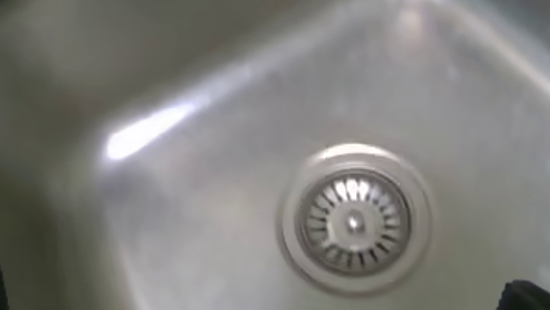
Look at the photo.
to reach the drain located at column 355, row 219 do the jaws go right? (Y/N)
Y
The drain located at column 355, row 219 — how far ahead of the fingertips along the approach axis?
Close to 7.6 in.
